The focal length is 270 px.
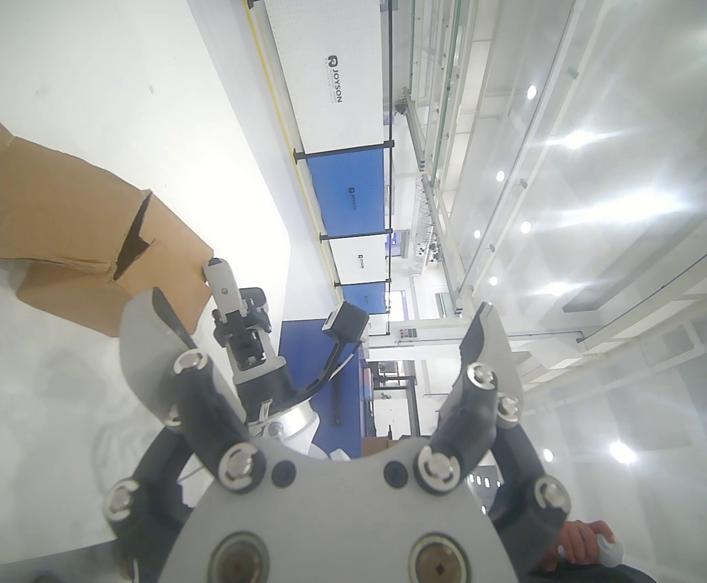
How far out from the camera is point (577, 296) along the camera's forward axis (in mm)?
4771

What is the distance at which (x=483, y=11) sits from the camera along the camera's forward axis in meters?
3.908

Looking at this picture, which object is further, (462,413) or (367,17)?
(367,17)

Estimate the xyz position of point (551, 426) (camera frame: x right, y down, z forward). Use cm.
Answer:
(460.4, 301.1, 559.2)

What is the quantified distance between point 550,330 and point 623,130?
149.72 inches

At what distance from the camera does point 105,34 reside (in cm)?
21.4

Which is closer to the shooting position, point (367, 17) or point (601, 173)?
point (367, 17)

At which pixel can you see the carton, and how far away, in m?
[67, 243], 0.136 m

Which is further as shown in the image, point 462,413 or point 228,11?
point 228,11

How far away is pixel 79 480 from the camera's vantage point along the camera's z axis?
0.591 ft

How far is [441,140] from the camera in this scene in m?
5.669

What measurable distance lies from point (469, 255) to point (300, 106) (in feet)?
16.479

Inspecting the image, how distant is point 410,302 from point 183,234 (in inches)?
270.29

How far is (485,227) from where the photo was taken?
5507 millimetres

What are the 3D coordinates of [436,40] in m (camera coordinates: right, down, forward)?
(1.686, -4.539, 4.523)

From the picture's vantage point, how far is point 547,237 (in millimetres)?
4626

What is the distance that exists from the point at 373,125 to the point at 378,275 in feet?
8.384

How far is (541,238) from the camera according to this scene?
4717 millimetres
